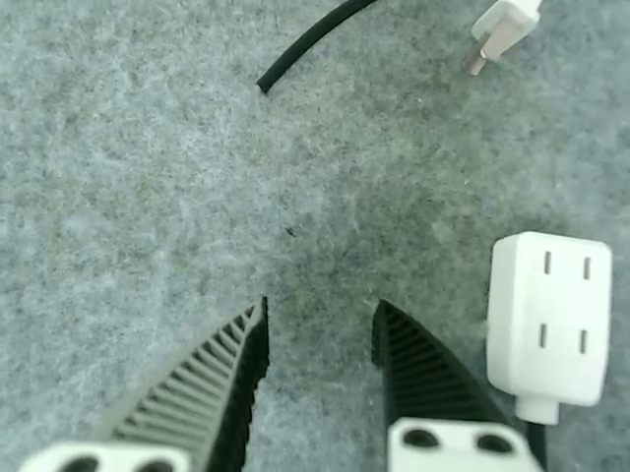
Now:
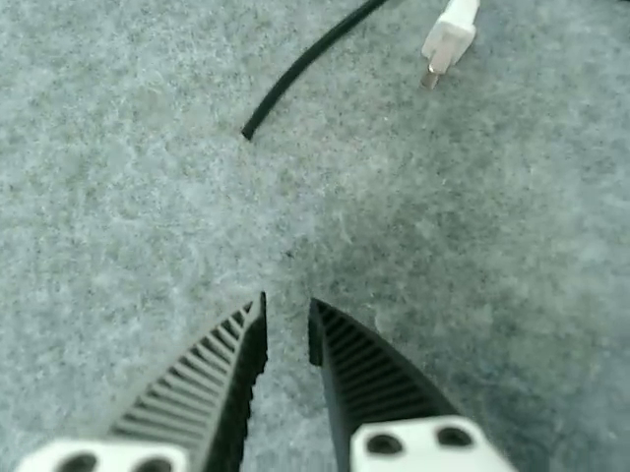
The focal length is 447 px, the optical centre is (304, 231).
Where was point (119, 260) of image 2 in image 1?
[97, 204]
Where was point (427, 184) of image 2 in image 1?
[449, 181]
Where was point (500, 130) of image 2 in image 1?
[535, 136]
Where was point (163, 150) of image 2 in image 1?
[164, 85]
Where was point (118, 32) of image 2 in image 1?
out of view
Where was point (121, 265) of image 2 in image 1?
[99, 210]
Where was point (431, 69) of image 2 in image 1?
[482, 53]
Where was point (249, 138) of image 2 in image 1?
[265, 91]
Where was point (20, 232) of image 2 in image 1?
out of view
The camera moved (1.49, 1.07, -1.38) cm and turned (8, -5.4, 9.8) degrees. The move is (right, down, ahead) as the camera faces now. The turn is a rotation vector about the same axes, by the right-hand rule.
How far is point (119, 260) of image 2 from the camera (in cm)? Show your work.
In image 1: (97, 204)
Lens distortion: small
With the camera's turn undone = (97, 204) rotated by (-8, 5.4, -9.8) degrees = (149, 297)
Disparity in y = 297 - 260 = 37 px
Pixels from centre = 297 - 231 = 66 px
Depth = (focal length × move down - pixels from centre × move ahead) / disparity = (447 × 1.07 - 66 × (-1.38)) / 37 = (478.29 - (-91.08)) / 37 = 569.37 / 37 = 15.4 cm
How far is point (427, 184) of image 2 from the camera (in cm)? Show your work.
In image 1: (449, 181)
Lens distortion: small
With the camera's turn undone = (449, 181) rotated by (-8, 5.4, -9.8) degrees = (490, 215)
Disparity in x = 490 - 427 = 63 px
Pixels from centre = 490 - 304 = 186 px
Depth = (focal length × move right - pixels from centre × move ahead) / disparity = (447 × 1.49 - 186 × (-1.38)) / 63 = (666.03 - (-256.68)) / 63 = 922.71 / 63 = 14.6 cm
